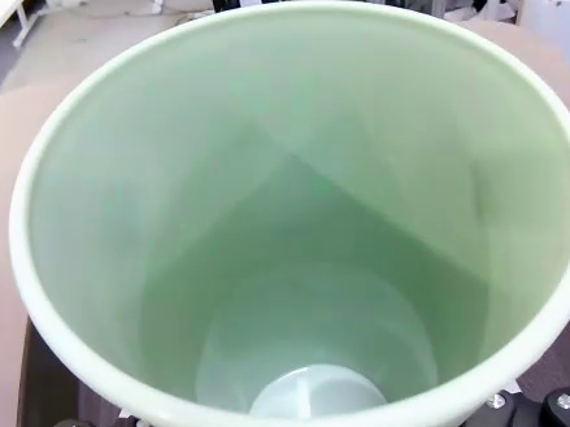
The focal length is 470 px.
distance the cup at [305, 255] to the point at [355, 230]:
1.8 centimetres
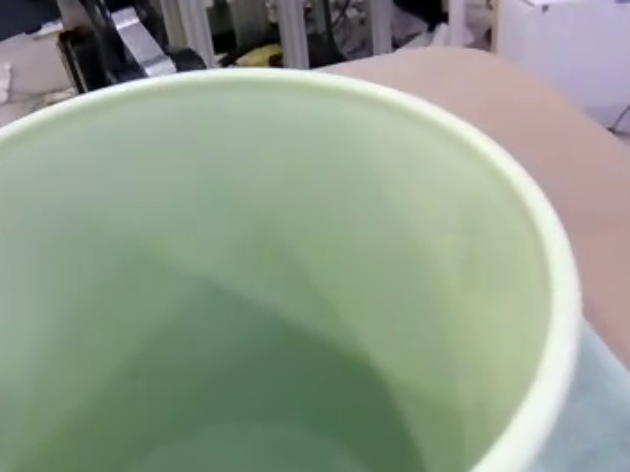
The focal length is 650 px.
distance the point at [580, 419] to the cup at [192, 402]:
15.7 centimetres
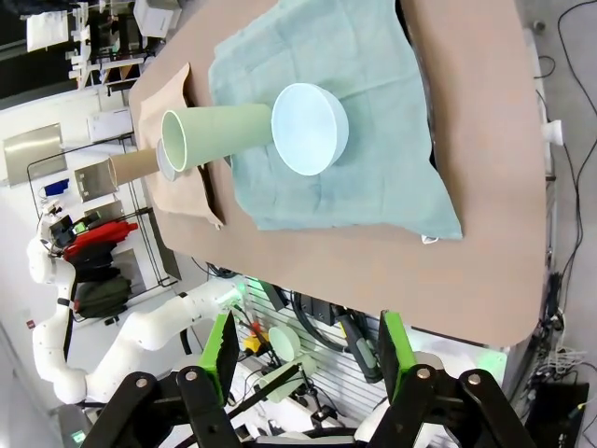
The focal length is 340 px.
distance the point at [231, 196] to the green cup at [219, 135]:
28.0 centimetres
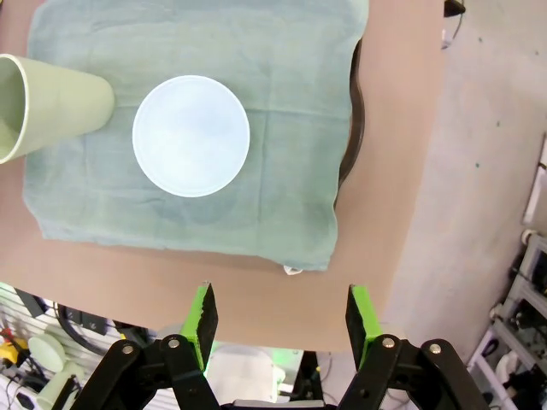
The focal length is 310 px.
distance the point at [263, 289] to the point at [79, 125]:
28.8 centimetres
